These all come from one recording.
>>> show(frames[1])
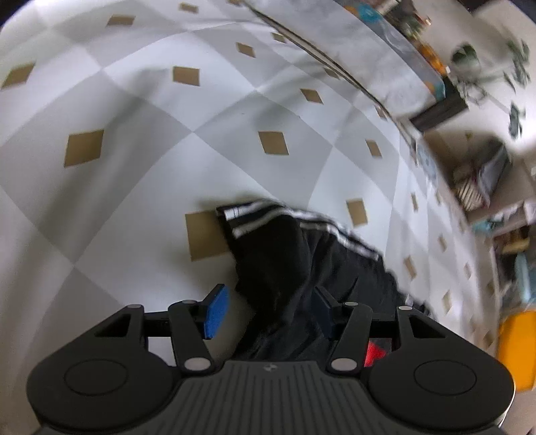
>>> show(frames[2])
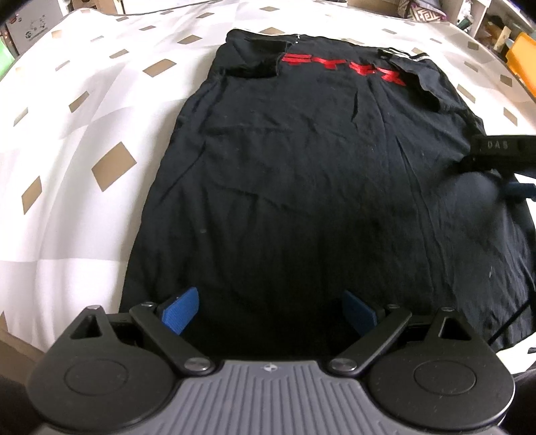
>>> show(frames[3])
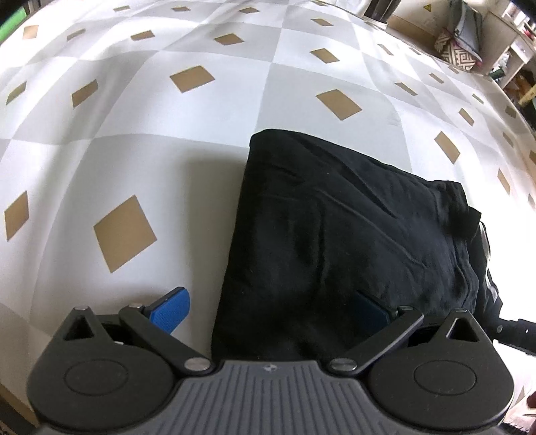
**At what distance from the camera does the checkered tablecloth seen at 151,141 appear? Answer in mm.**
193 mm

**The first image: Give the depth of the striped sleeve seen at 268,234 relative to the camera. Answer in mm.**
225 mm

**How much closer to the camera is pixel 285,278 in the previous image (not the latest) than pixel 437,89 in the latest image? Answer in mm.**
258 mm

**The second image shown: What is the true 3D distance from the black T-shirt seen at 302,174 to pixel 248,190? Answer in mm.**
43 mm

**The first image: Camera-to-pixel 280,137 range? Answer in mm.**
349 mm

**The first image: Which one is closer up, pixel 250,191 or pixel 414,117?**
Pixel 250,191

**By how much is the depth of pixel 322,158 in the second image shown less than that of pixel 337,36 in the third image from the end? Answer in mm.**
765 mm

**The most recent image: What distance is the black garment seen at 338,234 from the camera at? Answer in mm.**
160 mm

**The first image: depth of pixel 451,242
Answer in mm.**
602 mm

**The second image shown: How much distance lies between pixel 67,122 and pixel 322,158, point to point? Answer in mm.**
369 mm

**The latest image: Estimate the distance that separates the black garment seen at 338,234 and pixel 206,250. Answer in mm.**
90 mm

